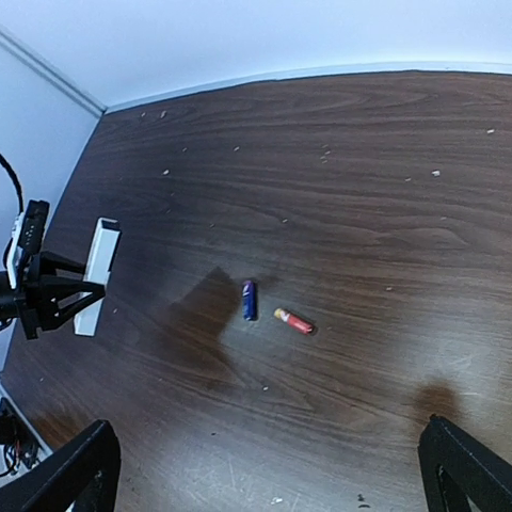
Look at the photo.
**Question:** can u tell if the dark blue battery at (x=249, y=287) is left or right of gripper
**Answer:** left

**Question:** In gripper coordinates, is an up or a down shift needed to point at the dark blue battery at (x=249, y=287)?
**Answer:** down

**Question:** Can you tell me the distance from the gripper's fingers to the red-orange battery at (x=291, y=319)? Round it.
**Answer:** 28 centimetres

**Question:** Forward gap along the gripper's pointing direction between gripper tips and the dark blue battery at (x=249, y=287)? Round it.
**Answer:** 29 centimetres

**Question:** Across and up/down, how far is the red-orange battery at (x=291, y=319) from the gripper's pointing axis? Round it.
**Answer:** 3 centimetres to the right; 12 centimetres down

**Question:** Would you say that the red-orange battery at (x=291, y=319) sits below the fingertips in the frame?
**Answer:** no

